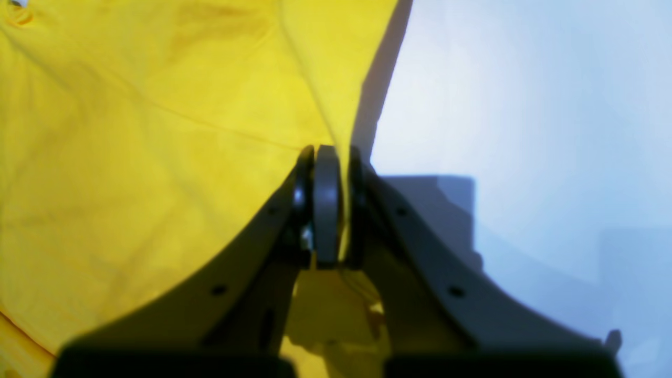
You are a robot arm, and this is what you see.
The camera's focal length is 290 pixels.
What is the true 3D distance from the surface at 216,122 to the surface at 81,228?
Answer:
10.2 centimeters
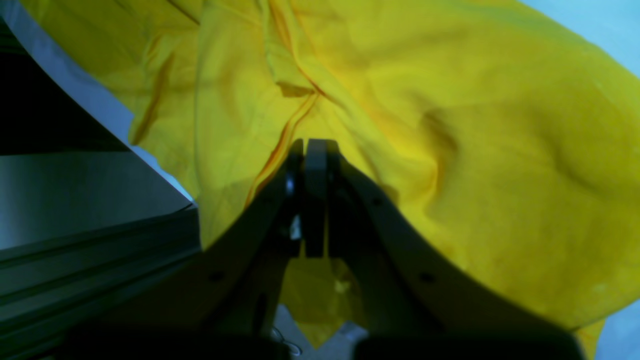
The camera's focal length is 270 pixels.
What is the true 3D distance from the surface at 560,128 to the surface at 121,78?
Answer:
27.1 centimeters
